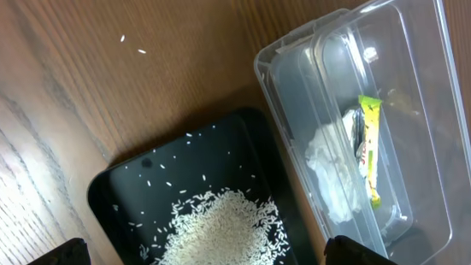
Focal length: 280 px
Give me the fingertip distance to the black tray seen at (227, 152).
The black tray seen at (227, 152) is 8.9 in away.

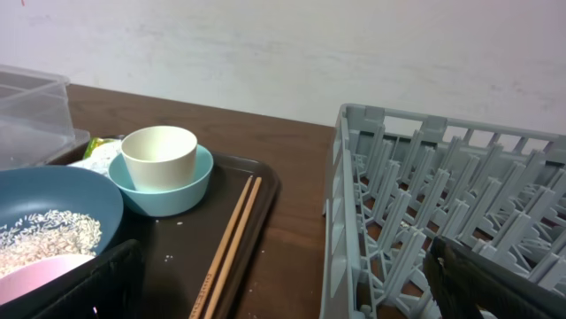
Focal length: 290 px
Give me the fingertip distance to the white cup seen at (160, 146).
The white cup seen at (160, 146) is 10.9 in away.

